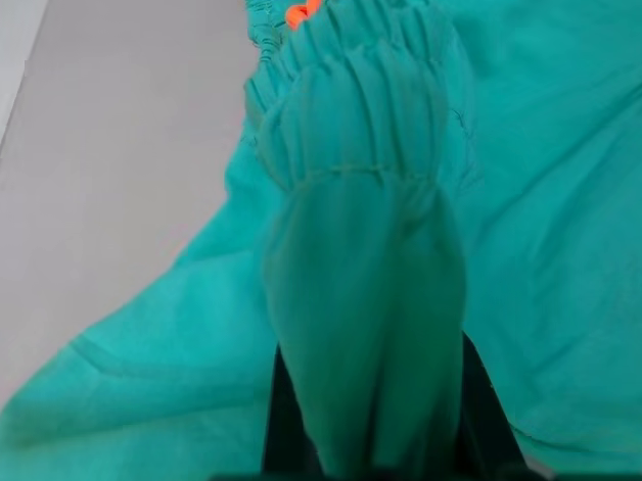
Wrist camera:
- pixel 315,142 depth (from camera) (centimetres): 7.2
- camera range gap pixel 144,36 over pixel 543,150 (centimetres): 11.8
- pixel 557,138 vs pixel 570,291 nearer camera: pixel 570,291
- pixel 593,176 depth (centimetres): 15.0
